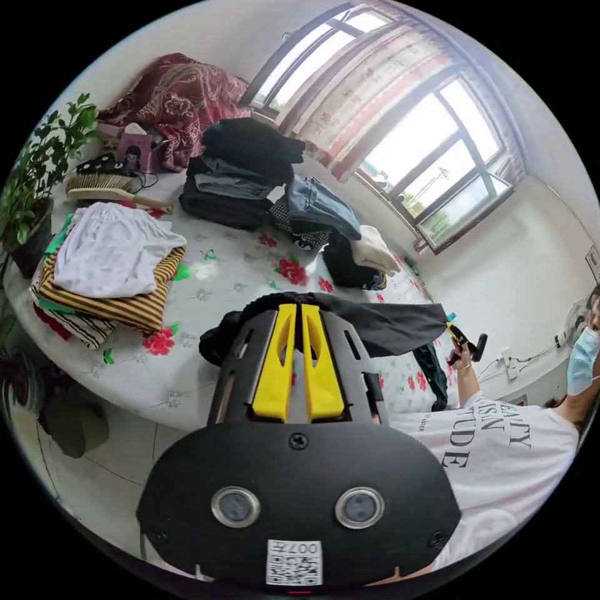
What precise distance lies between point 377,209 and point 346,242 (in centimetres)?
133.7

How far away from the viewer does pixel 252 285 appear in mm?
578

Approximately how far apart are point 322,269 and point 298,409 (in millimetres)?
651

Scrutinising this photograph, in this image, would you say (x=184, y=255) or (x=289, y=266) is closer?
(x=184, y=255)

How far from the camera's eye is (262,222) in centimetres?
71.2

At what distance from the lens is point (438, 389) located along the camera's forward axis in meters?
0.956

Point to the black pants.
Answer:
(387, 325)

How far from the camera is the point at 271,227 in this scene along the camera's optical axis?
816mm

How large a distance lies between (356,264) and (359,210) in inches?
52.23

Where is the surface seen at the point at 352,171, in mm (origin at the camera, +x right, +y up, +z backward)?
(502, 1325, -1413)

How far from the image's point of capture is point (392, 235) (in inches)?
80.84

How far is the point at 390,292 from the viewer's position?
128.1 centimetres

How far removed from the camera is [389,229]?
77.80 inches

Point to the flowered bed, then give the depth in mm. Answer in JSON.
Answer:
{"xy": [237, 269], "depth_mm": 577}

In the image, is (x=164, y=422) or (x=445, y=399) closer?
(x=164, y=422)

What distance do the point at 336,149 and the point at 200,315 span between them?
71.74 inches

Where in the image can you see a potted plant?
(37, 162)

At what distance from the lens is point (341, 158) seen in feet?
4.393

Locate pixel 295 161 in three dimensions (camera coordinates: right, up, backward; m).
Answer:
(-0.026, 0.568, -0.562)

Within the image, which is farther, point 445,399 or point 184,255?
point 445,399
